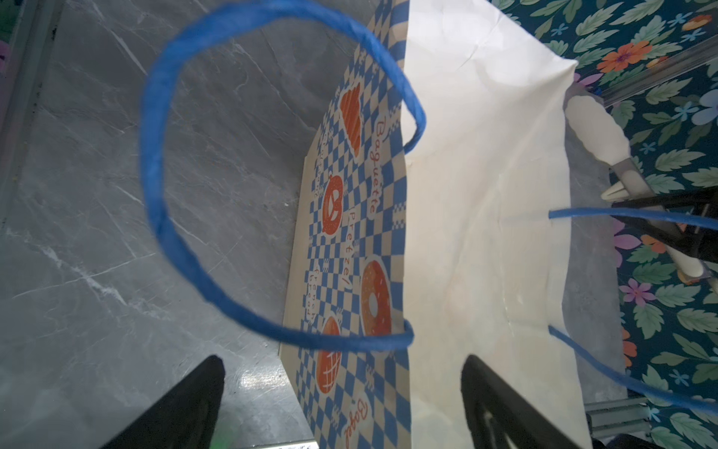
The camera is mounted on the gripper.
Pixel <57, 345> is how far from the camera?
0.280 m
Which is farther from the spot the photo was taken from, pixel <260, 375> or pixel <627, 119>?
pixel <627, 119>
Please give distance of pixel <57, 345> from pixel <260, 375>.
0.227 m
If I'm looking through this camera, how far away is pixel <141, 253>?
0.314 m
Pixel <494, 394> or pixel <117, 157>, farther from camera?
pixel <117, 157>
Tell me how far into the scene pixel <191, 232> sits, measured from the camera.
0.334 m
Using depth, how far is pixel <191, 232> from pixel <627, 119>?
1.065 m
How far would I have to move to get from pixel <141, 253> to pixel <494, 394> in a straight line?
0.384 m
